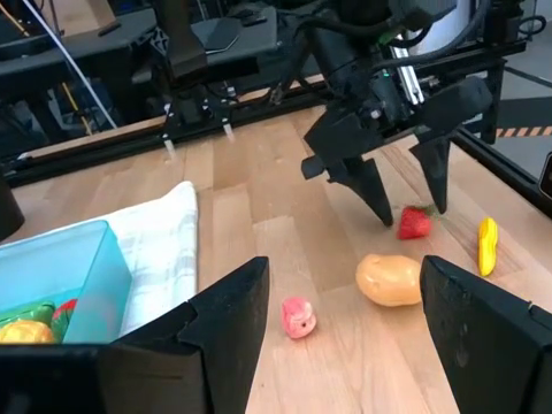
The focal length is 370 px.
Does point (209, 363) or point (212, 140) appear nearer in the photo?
point (209, 363)

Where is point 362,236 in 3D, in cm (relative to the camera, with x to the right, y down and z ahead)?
(8.9, 3.0, 37.3)

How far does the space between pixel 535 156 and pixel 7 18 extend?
2.86 meters

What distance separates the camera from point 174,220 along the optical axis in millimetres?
473

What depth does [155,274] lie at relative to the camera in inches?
15.60

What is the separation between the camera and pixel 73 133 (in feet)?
7.54

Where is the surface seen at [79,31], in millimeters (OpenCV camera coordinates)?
(-532, -479, 1073)

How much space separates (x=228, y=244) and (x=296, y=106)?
361 millimetres

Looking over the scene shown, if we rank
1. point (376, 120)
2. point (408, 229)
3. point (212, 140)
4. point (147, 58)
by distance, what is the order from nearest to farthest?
point (376, 120) < point (408, 229) < point (212, 140) < point (147, 58)

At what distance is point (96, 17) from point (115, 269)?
102.8 cm

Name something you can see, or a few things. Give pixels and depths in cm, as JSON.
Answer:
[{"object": "tan potato", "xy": [389, 280], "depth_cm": 27.8}, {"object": "strawberry", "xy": [413, 221], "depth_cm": 34.2}]

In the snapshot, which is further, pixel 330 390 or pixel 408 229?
pixel 408 229

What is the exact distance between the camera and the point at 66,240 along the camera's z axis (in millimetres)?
386

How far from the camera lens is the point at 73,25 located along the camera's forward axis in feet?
3.46

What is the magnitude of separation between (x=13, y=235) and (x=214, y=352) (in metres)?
0.60

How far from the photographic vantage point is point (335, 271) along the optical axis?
343mm

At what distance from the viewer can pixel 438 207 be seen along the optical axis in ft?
1.12

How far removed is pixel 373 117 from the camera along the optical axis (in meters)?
0.30
